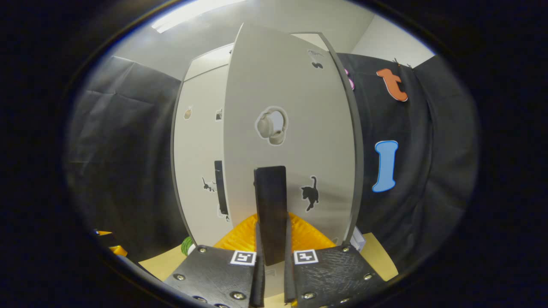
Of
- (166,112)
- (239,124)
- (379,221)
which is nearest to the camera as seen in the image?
(239,124)

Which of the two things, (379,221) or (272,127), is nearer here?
(272,127)

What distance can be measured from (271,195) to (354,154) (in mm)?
122

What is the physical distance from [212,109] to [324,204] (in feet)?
0.659

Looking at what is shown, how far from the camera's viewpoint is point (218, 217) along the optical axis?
0.496ft

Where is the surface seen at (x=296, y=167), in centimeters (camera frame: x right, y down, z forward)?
(2.3, 1.3, 14.6)

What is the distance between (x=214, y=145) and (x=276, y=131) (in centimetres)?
8.0

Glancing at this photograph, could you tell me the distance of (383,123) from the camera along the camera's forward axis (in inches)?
19.09

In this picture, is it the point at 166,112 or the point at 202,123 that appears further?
the point at 166,112

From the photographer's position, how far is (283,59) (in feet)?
0.450

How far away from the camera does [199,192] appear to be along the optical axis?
0.156m

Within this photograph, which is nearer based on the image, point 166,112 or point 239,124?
point 239,124

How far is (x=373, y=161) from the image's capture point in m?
0.505

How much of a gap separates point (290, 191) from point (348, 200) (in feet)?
0.282

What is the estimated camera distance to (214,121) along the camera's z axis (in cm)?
15.8

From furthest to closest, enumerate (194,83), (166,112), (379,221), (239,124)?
(379,221), (166,112), (194,83), (239,124)

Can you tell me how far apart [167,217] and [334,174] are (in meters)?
0.475

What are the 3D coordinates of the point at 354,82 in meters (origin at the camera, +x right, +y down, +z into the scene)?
(0.385, -0.411, 0.483)

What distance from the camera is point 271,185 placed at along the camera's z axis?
0.384 feet

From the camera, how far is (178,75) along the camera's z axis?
299 millimetres

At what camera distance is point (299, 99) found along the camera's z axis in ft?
0.473

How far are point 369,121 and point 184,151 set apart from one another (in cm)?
66.3

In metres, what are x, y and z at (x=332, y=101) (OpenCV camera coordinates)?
(0.076, -0.083, 0.154)
